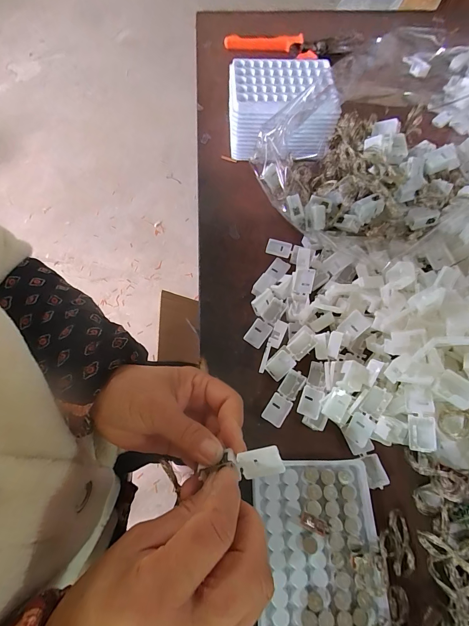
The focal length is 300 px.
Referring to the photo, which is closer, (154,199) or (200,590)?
(200,590)

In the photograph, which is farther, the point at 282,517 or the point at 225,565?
the point at 282,517

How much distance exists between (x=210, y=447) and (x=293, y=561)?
0.127m

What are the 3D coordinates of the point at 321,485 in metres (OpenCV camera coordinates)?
(0.072, 0.143, 0.246)

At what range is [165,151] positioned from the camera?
58.49 inches

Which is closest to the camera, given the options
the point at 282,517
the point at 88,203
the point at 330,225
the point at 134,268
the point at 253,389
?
the point at 282,517

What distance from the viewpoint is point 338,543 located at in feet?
0.745

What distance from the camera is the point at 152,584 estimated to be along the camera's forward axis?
122 mm

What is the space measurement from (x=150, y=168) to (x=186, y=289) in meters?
0.692

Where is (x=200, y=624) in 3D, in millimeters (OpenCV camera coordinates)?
(-14, 132, 119)

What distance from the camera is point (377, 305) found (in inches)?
11.76

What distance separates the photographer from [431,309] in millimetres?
262

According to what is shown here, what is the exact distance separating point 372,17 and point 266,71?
1.257ft

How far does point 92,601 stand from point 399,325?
11.19 inches

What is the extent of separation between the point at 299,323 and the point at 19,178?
5.417 feet

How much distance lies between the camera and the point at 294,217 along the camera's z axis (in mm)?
341

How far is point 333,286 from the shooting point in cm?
30.0

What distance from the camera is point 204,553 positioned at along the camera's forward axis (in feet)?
0.427

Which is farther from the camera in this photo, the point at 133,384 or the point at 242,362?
the point at 242,362

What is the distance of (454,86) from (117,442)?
0.666 metres

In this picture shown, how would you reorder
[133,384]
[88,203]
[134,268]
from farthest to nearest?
[88,203]
[134,268]
[133,384]

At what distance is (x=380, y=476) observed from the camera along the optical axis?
0.266 metres

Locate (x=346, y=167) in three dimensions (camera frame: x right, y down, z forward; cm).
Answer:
(12.4, -16.1, 35.4)
